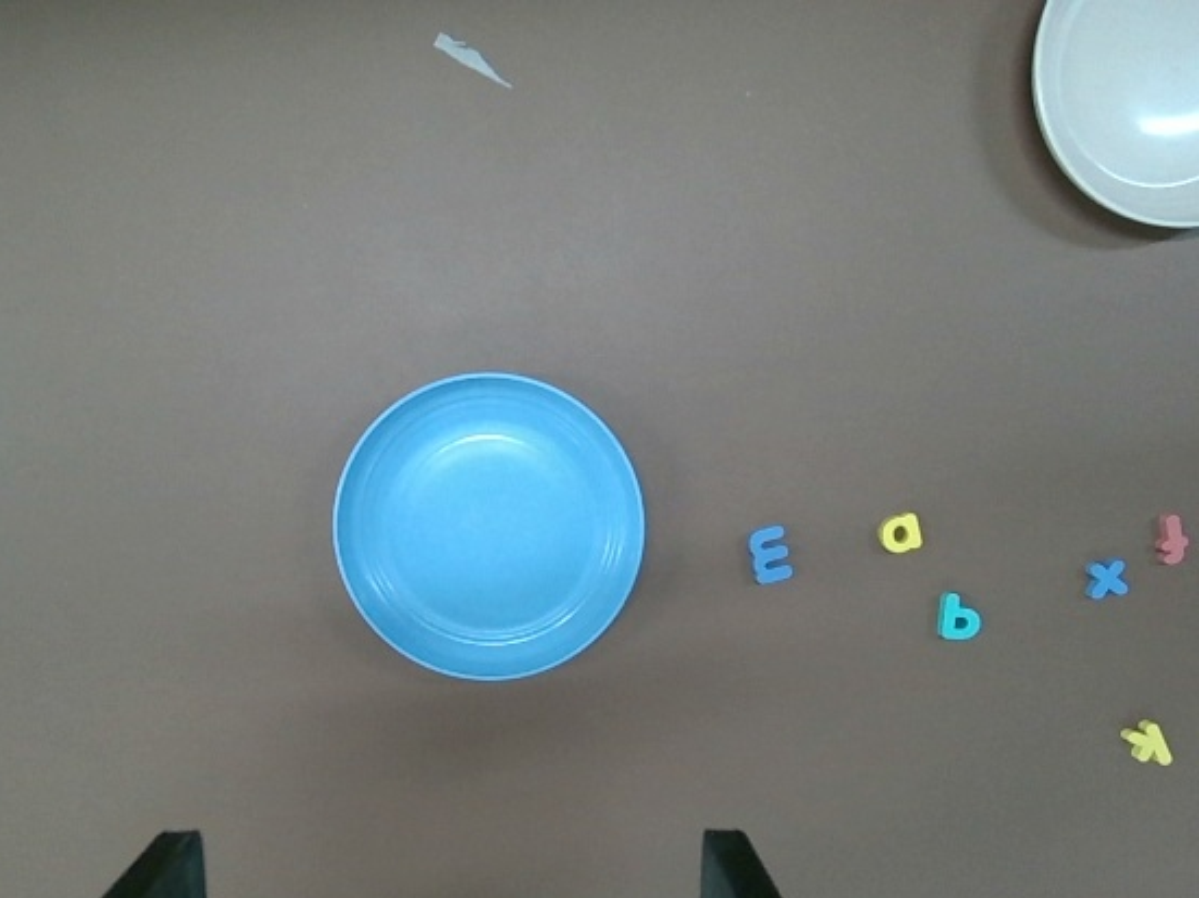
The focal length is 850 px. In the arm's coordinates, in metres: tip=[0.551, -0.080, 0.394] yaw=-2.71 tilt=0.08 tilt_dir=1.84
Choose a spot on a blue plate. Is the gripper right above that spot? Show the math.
Blue plate: pixel (490, 527)
Where the gripper would land: (502, 523)
Error right in the image ~ -0.008 m
Error up in the image ~ -0.002 m
Image right, in the arm's axes = (cos(yaw), sin(yaw)) = (cos(-2.71), sin(-2.71)) = (-0.908, -0.418)
Image up, in the arm's axes = (-sin(yaw), cos(yaw)) = (0.418, -0.908)
Move = error right * image right + error up * image up = -0.008 * (-0.908, -0.418) + (-0.002) * (0.418, -0.908) = (0.006, 0.005) m
New position = tip + move = (0.551, -0.080) + (0.006, 0.005) = (0.557, -0.075) m
Length of the move = sqrt(0.006**2 + 0.005**2) = 0.008 m
Lined up (within 0.02 m)? 0.008 < 0.02, so yes
